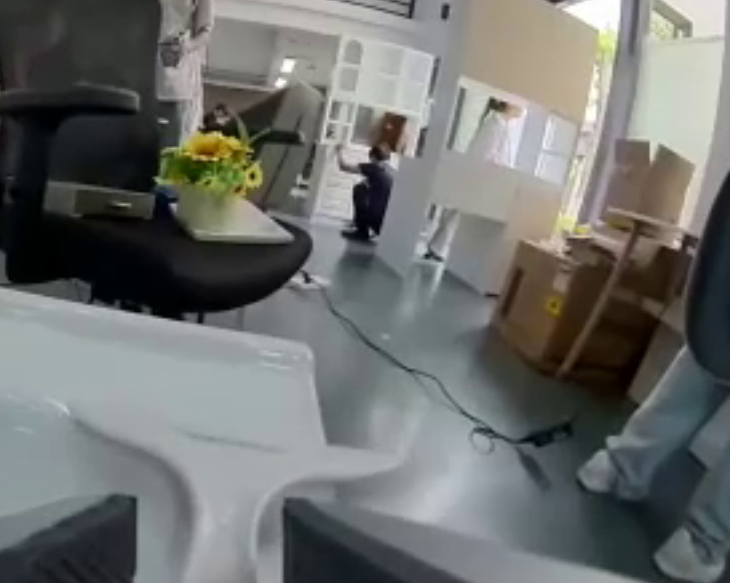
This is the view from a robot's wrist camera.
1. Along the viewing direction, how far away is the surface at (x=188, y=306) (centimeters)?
47.6 centimeters
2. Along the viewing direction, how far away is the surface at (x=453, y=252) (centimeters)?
330.7 centimeters
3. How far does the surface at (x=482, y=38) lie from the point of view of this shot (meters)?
2.327 meters
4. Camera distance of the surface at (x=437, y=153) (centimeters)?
255.2 centimeters
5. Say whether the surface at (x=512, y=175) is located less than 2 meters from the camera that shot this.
No
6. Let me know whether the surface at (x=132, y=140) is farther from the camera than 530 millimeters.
Yes
